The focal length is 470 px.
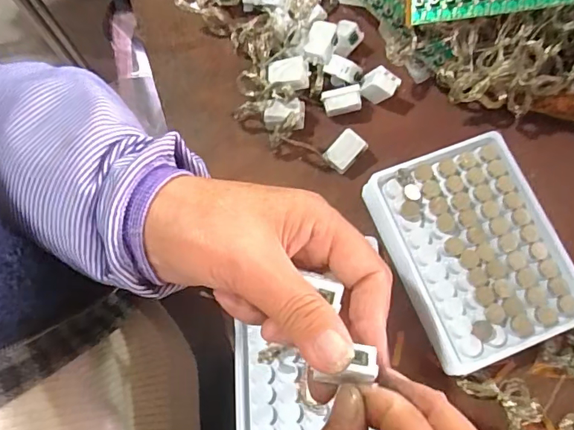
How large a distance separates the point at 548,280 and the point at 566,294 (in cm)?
1.3

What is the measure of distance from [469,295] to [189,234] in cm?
17.5

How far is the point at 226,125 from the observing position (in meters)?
0.343

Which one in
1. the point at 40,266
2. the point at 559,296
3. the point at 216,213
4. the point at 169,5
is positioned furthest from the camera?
the point at 169,5

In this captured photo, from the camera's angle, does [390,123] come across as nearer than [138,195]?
No

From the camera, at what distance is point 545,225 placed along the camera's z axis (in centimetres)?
29.1

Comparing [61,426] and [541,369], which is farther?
[541,369]

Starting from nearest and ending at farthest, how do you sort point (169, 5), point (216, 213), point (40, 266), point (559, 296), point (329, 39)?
1. point (216, 213)
2. point (40, 266)
3. point (559, 296)
4. point (329, 39)
5. point (169, 5)

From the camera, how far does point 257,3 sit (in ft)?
1.146

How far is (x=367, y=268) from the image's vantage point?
0.735 ft

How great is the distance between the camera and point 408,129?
13.54 inches

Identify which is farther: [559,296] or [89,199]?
[559,296]

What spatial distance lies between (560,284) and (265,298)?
0.623 feet

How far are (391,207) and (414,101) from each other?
9.7cm

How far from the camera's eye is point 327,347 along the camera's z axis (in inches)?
7.67

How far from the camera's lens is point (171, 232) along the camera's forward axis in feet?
0.707

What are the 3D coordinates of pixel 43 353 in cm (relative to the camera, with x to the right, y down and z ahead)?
(-13.0, 7.4, 25.5)

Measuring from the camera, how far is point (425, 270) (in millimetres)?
288

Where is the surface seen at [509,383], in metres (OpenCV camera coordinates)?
(0.138, 0.105, 0.290)

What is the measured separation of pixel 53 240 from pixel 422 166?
218 millimetres

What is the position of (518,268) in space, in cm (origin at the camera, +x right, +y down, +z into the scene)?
(14.1, 3.3, 28.4)

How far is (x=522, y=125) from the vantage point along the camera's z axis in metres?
0.344

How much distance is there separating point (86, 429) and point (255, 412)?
9.5cm
